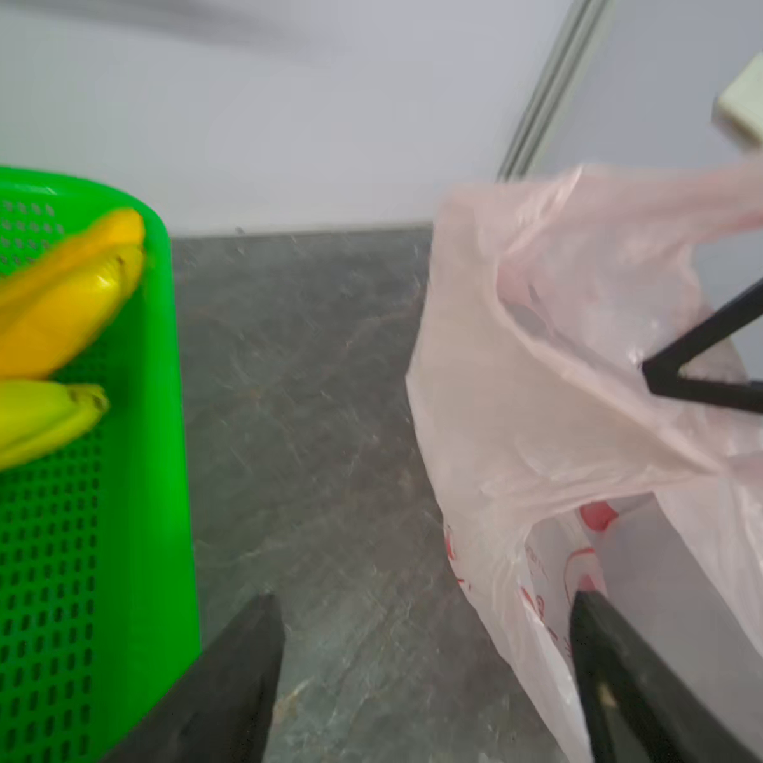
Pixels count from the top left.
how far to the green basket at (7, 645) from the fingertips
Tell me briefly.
245 millimeters in a straight line.

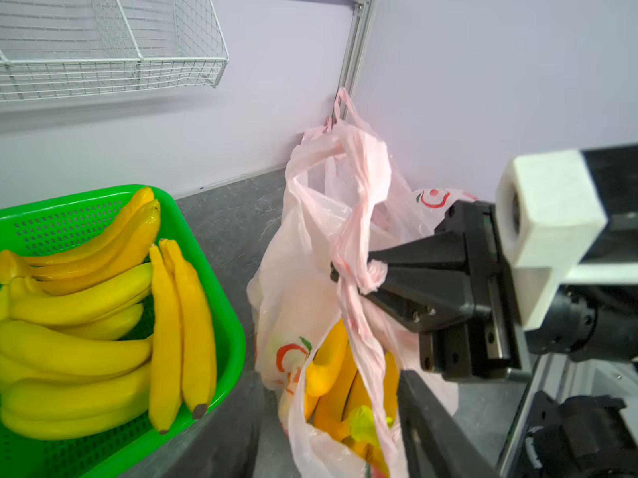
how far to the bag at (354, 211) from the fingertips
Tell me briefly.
73 millimeters in a straight line.

